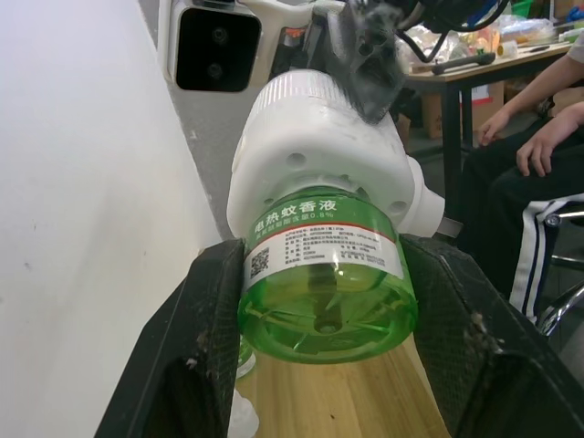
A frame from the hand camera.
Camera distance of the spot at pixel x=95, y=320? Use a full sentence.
Along the camera's viewing axis, the spot at pixel x=95, y=320 is 0.277 meters out.
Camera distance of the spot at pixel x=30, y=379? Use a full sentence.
Along the camera's viewing axis, the spot at pixel x=30, y=379 is 0.208 meters out.
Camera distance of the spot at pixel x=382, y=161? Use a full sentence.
Along the camera's viewing axis, the spot at pixel x=382, y=161 is 0.096 meters out.
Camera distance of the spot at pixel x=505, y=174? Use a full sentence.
Along the camera's viewing axis, the spot at pixel x=505, y=174 is 0.901 meters out.
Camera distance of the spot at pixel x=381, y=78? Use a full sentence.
Along the camera's viewing axis, the spot at pixel x=381, y=78 is 0.101 meters out.
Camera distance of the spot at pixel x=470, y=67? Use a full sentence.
Along the camera's viewing axis, the spot at pixel x=470, y=67 is 1.107 meters out.
